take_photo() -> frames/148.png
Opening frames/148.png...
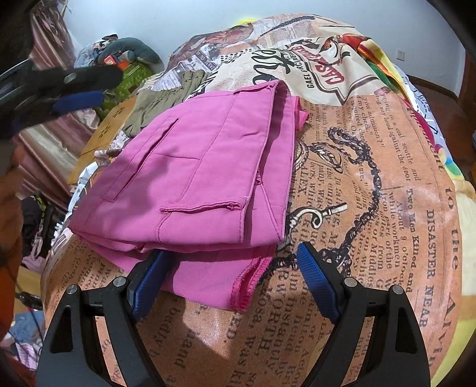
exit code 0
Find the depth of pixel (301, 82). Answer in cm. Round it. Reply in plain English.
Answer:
About 25 centimeters.
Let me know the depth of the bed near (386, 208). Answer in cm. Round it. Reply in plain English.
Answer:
I'd say 13 centimeters.
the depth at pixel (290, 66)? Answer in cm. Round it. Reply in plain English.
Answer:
Maybe 26 centimeters.
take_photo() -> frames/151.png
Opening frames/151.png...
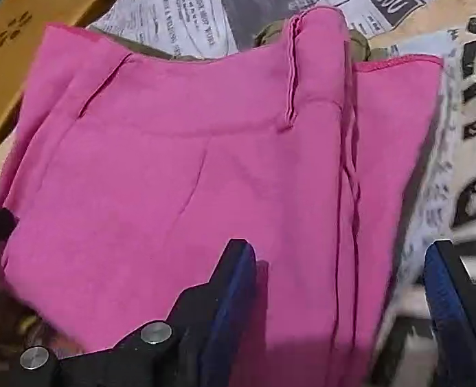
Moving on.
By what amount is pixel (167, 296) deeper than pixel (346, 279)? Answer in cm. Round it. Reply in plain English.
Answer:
Around 3 centimeters deeper.
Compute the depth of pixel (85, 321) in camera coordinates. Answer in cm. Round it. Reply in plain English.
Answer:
17 centimeters, roughly.
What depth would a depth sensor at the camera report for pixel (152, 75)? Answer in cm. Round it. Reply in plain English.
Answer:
22 centimeters or so.
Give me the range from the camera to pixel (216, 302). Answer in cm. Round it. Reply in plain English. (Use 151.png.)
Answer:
I'd say 10 centimeters.
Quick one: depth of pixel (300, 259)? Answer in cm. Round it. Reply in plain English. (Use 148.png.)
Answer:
The camera is 10 centimeters from pixel (300, 259).
